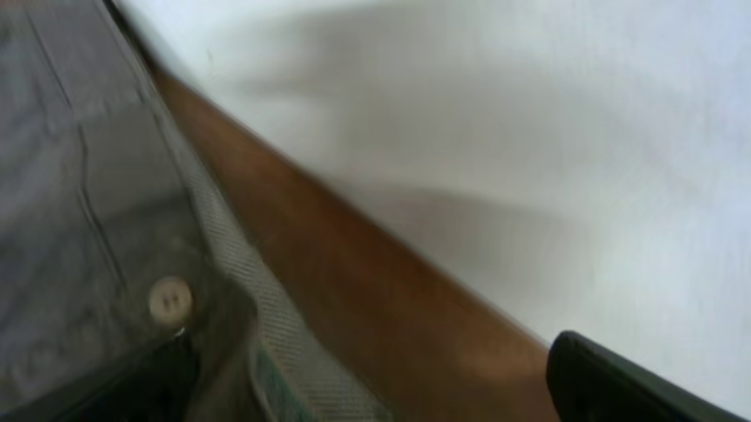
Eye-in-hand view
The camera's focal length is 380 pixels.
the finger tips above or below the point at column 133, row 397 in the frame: Above.
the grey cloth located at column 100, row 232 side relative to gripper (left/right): Left.
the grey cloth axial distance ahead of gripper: 0.07 m.
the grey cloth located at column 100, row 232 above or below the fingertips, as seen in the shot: Above.
